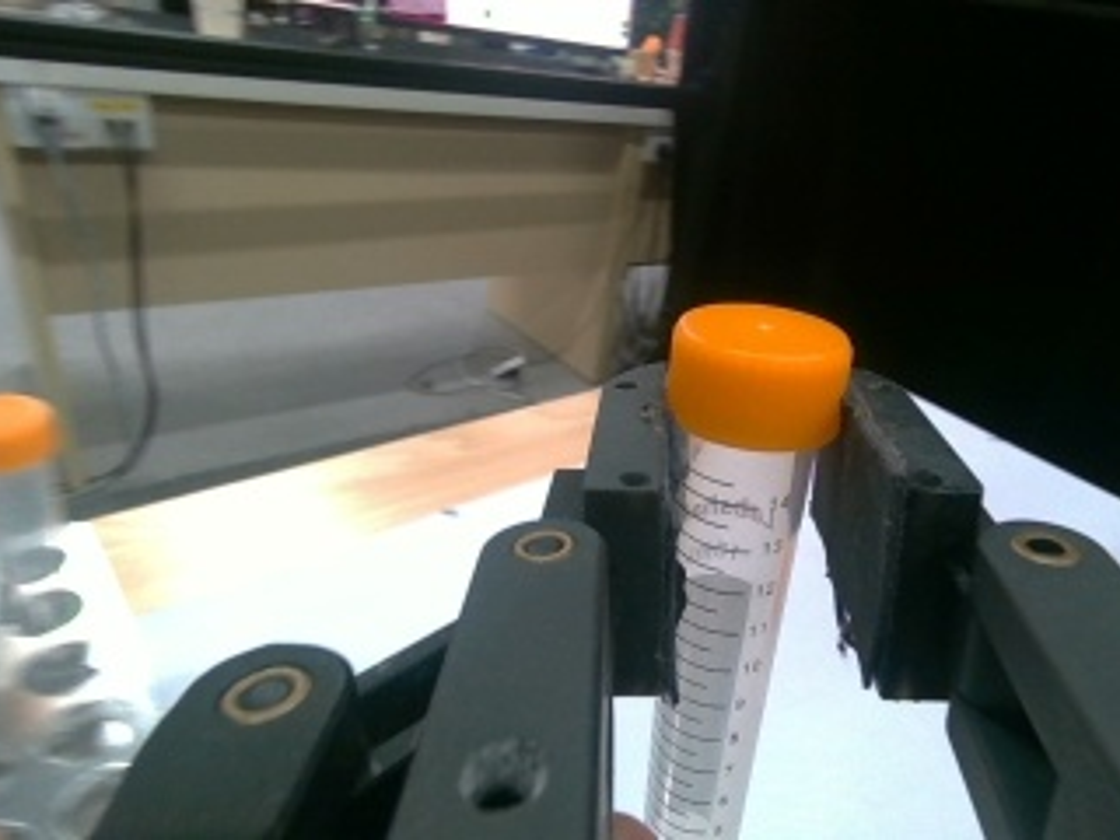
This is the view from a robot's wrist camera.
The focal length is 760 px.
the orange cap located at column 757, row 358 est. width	2.2 centimeters.
